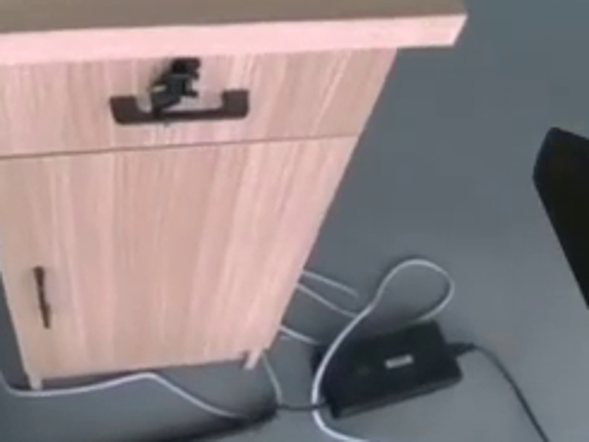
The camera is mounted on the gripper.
Question: What is the distance between the camera and pixel (157, 27)?
Answer: The camera is 20.1 inches from pixel (157, 27).

Question: How much distance lies between pixel (477, 330) and pixel (227, 145), point to point?
Answer: The distance is about 32.1 inches.

Question: Is pixel (477, 330) out past 100 inches from the camera? (yes/no)
Answer: no

Question: Say the depth of pixel (94, 435).
Answer: I'd estimate 41.3 inches.

Question: i need the depth for pixel (227, 145)
Answer: Approximately 25.9 inches.

